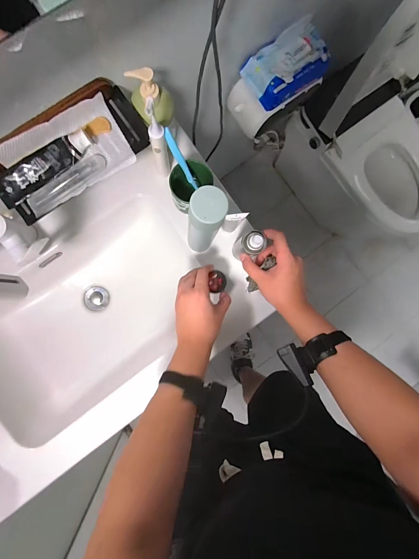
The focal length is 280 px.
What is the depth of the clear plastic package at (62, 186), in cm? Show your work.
Edges: (31, 210), (105, 158)
Actual size ~ 15.0 cm
Apparent size = sqrt((105 - 31)**2 + (210 - 158)**2) = 90 px
Distance = focal length * actual size / apparent size = 280 * 15.0 / 90 = 46.7 cm
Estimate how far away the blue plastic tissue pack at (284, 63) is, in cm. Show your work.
Edges: (251, 92), (323, 40)
Actual size ~ 20.7 cm
Apparent size = sqrt((323 - 251)**2 + (92 - 40)**2) = 89 px
Distance = focal length * actual size / apparent size = 280 * 20.7 / 89 = 65.1 cm
